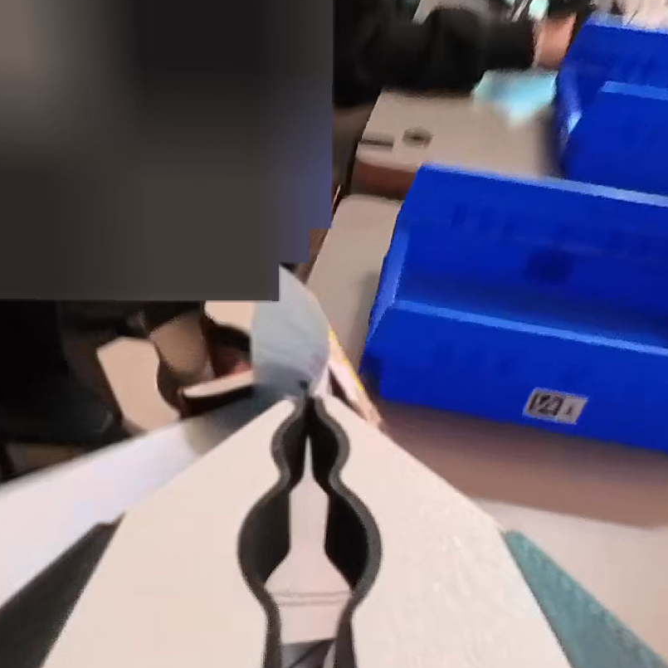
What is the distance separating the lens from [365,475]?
10.4 cm

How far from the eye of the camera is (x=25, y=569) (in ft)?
0.511

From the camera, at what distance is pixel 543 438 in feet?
1.734

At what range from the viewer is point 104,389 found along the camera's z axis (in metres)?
0.293

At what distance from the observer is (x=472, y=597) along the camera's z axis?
7.9 cm

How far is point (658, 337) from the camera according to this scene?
63.7 centimetres

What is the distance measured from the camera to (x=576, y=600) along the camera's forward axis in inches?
3.13
